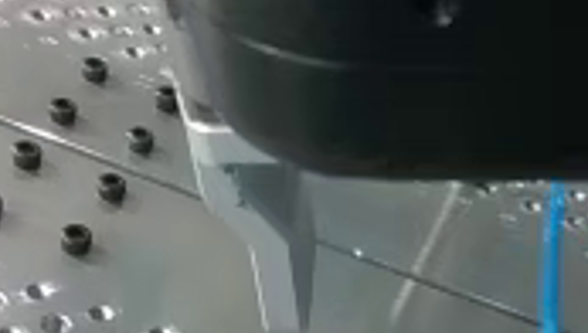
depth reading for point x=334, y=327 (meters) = 0.356
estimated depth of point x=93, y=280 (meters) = 0.345
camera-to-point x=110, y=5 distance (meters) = 0.469
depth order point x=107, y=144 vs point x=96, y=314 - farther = point x=107, y=144
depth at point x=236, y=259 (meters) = 0.369
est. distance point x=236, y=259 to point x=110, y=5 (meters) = 0.155
